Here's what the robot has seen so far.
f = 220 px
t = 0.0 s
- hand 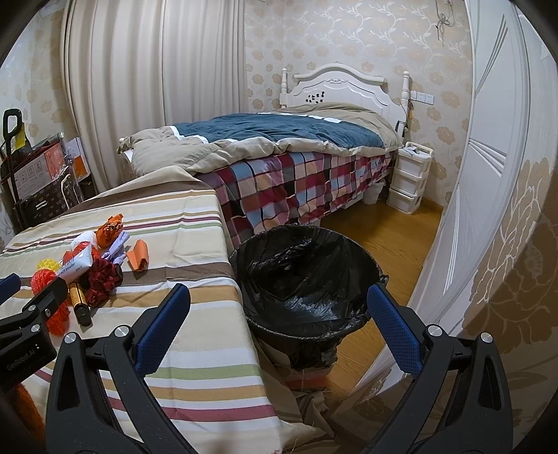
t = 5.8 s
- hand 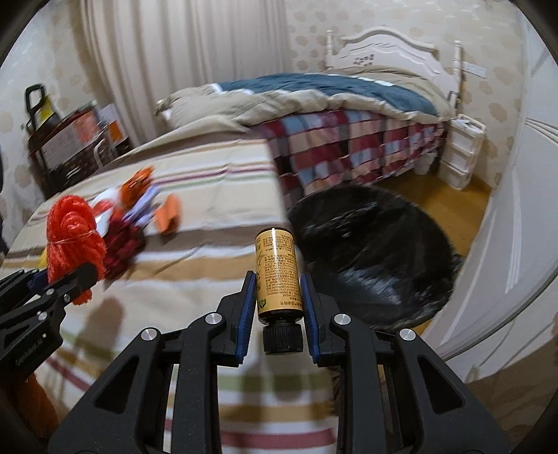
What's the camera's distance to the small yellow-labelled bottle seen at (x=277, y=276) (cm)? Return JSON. {"answer_cm": 10.7}
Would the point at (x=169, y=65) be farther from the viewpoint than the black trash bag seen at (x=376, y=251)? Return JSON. {"answer": true}
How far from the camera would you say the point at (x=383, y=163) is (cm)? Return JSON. {"answer_cm": 91.2}
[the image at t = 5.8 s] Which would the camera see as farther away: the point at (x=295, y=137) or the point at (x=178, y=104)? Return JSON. {"answer": "point at (x=178, y=104)"}
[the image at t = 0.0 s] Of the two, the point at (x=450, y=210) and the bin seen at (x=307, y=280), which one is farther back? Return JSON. {"answer": "point at (x=450, y=210)"}
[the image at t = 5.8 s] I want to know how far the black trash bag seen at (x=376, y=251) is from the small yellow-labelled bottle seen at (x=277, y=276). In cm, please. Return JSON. {"answer_cm": 32.5}
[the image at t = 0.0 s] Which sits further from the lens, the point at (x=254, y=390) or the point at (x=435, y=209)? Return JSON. {"answer": "point at (x=435, y=209)"}
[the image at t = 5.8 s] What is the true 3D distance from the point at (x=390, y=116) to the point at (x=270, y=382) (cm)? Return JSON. {"answer_cm": 100.0}
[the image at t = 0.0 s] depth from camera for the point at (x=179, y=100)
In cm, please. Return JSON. {"answer_cm": 176.8}
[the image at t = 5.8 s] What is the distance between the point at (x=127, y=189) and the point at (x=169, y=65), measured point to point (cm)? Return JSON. {"answer_cm": 196.4}
